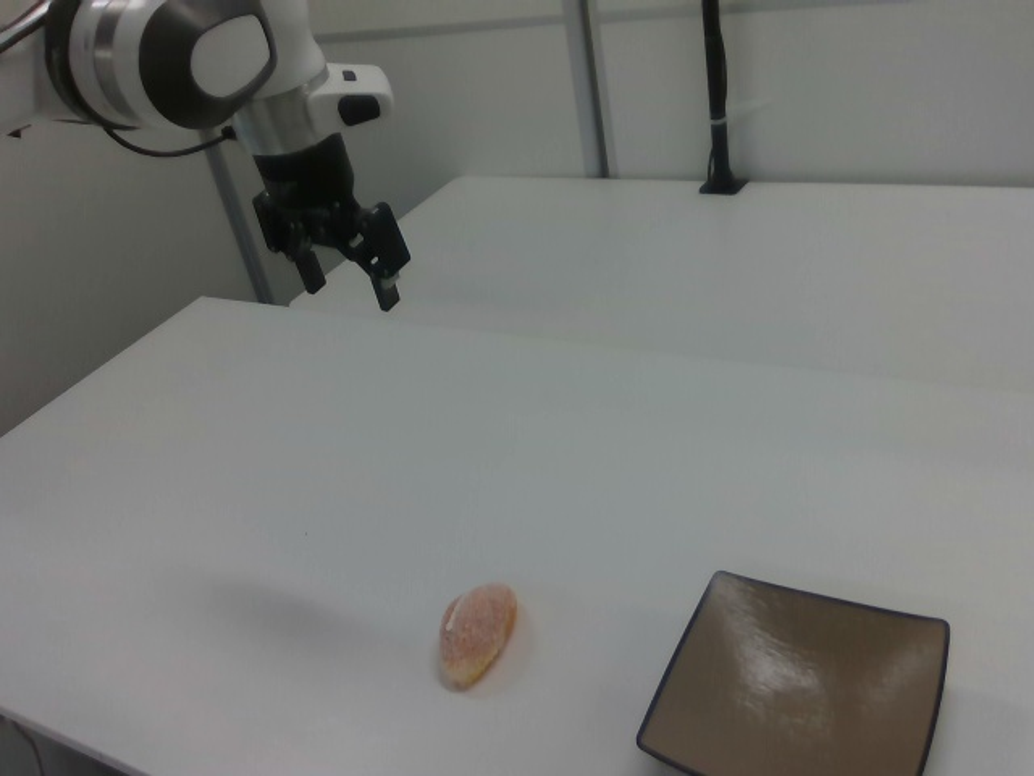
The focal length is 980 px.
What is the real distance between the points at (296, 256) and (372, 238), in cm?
11.2
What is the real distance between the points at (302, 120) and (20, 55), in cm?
19.9
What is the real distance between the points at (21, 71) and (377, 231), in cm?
28.3
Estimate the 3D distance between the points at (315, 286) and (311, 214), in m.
0.101
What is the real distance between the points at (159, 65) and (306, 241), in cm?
26.4
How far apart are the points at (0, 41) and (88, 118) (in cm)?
7.3
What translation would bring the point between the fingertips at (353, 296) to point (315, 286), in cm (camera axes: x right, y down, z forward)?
-3.8, -1.1, 1.7
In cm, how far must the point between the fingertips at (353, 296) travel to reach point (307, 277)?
4.8
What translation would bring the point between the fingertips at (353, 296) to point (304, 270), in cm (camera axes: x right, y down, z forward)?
-4.5, -2.4, -0.1
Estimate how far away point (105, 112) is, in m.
0.699
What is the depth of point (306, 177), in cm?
80.3
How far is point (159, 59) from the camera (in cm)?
64.8
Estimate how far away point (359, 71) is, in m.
0.807
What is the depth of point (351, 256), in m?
0.855
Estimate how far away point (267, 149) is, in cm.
78.1
